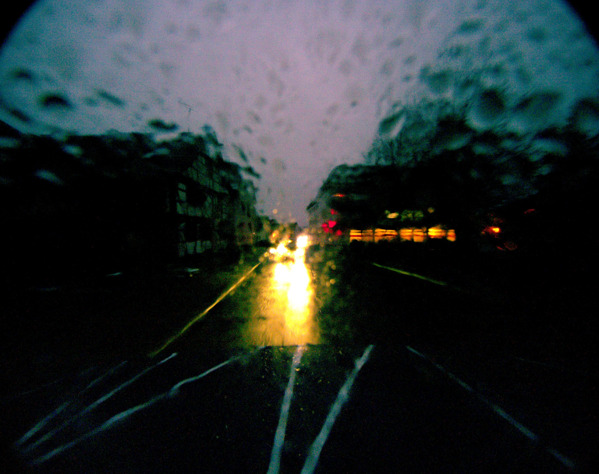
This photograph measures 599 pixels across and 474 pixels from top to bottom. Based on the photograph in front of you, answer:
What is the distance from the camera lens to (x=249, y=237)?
81.7 feet

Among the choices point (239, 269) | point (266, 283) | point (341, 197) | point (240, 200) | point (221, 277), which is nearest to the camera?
point (266, 283)

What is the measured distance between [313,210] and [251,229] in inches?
1238

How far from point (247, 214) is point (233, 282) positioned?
1681 cm

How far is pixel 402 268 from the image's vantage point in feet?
30.1

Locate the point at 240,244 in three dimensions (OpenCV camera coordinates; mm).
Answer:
(-6184, 592, 21743)

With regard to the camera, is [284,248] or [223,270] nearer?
[223,270]

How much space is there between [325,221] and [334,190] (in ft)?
18.4

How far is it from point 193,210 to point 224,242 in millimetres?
5329

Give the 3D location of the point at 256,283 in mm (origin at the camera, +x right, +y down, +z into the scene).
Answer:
(-1676, 1681, 8028)

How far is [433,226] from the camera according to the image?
32532 mm

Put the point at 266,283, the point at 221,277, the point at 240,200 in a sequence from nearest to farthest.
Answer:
the point at 266,283 → the point at 221,277 → the point at 240,200

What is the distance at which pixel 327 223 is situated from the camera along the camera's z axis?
35.9 meters

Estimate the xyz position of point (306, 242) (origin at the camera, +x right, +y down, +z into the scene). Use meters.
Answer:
(1.28, 0.82, 50.47)

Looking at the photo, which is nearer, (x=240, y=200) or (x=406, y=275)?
(x=406, y=275)

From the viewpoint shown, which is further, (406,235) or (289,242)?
(406,235)

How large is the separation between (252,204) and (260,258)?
11098 millimetres

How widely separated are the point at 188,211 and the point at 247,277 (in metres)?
6.24

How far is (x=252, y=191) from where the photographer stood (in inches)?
1044

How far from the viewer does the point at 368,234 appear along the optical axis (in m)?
35.6

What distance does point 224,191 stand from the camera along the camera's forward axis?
17757 millimetres

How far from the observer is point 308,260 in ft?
49.4

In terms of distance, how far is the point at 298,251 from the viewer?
1653cm
